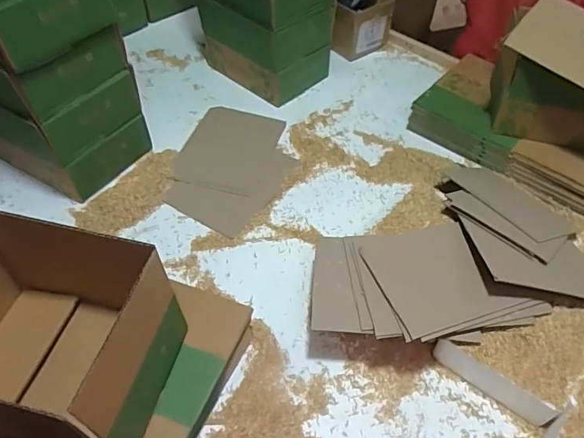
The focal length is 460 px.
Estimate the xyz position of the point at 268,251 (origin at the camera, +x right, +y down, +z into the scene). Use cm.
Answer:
(-4.0, 5.8, 83.2)

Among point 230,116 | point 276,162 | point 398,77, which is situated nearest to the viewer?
point 276,162

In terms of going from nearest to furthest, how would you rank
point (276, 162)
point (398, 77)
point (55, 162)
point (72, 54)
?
point (72, 54), point (55, 162), point (276, 162), point (398, 77)

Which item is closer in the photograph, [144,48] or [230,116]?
[230,116]

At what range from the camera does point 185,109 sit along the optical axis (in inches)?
42.48

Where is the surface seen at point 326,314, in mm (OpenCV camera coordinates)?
(49, 136, 649)

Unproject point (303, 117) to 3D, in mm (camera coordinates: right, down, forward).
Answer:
(29, -229, 1075)

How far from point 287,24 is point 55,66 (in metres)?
0.460

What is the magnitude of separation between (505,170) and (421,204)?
27.5 centimetres

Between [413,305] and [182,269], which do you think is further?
[182,269]

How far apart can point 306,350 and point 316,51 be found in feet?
2.346

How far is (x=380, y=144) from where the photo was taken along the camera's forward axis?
3.354ft

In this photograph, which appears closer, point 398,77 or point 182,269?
point 182,269

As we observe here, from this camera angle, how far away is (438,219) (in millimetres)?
790

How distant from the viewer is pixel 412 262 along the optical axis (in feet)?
2.314

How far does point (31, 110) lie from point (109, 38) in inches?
6.53

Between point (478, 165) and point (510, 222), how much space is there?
249 mm

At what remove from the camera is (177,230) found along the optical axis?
2.802 feet

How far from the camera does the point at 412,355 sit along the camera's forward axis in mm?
696

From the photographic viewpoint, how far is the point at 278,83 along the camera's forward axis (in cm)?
107.1

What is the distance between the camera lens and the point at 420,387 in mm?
666

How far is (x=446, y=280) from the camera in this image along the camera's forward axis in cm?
67.2

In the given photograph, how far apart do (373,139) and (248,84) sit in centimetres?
32.4
